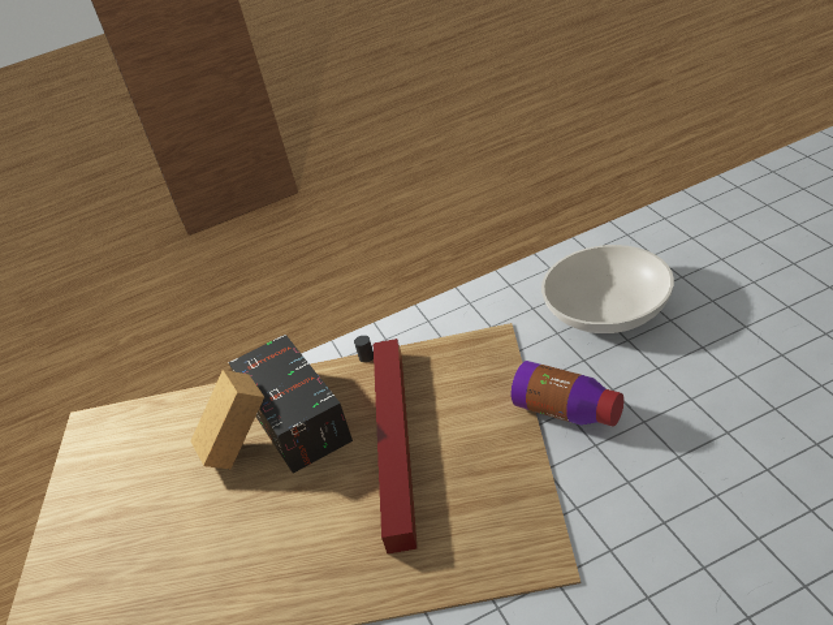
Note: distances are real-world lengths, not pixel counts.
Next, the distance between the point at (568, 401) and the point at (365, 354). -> 23.2 cm.
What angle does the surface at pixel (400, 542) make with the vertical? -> 0 degrees.
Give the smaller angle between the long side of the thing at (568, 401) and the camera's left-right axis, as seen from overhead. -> 32 degrees.
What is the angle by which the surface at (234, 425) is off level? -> 90 degrees.
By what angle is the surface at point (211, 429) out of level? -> 48 degrees.
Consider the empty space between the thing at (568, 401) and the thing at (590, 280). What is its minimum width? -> 6.5 cm.
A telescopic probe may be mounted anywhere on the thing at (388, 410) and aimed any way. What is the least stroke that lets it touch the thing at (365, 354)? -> 0.4 cm.
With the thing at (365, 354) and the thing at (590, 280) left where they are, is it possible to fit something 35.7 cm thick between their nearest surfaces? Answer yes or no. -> No.
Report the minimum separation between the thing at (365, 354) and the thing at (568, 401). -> 17.3 cm.
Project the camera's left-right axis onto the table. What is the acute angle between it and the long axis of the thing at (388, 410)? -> 86 degrees.
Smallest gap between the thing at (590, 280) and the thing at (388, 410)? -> 15.1 cm.
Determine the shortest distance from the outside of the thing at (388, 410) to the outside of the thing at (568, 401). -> 9.9 cm.
